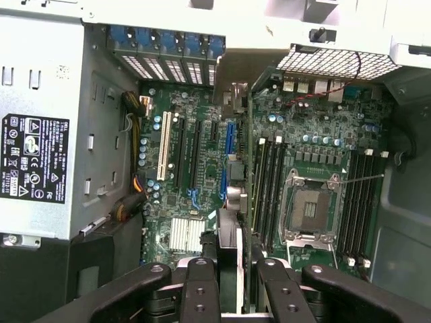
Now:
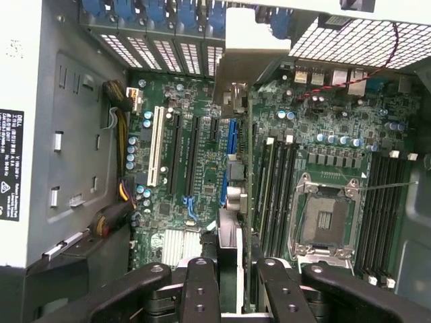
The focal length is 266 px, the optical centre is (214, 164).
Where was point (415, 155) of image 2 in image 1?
[387, 153]
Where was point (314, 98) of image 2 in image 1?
[300, 104]
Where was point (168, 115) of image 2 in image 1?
[175, 119]
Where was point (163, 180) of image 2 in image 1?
[170, 175]
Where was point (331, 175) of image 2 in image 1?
[316, 170]
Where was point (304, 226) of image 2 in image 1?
[293, 215]
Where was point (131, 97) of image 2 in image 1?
[144, 104]
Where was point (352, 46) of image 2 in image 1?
[327, 63]
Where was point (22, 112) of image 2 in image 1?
[68, 120]
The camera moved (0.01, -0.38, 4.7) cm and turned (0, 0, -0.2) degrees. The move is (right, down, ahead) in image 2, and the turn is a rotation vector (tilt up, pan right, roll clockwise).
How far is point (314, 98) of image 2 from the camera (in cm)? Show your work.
In image 1: (300, 104)
Lens distortion: small
Without the rotation = (300, 104) rotated by (0, 0, 0.2) degrees = (300, 104)
Parallax in x = 300 - 314 = -14 px
Pixels from centre = 300 - 214 = 86 px
Depth = (focal length * move right - pixels from centre * move ahead) / parallax = (266 * 0.01 - 86 * 4.7) / (-14) = (2.66 - 404.2) / (-14) = -401.54 / (-14) = 28.7 cm
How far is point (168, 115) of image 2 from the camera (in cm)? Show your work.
In image 1: (175, 119)
Lens distortion: small
Without the rotation = (175, 119) rotated by (0, 0, 0.2) degrees = (175, 119)
Parallax in x = 175 - 168 = 7 px, too small to triangulate
Estimated depth: about 28.4 cm
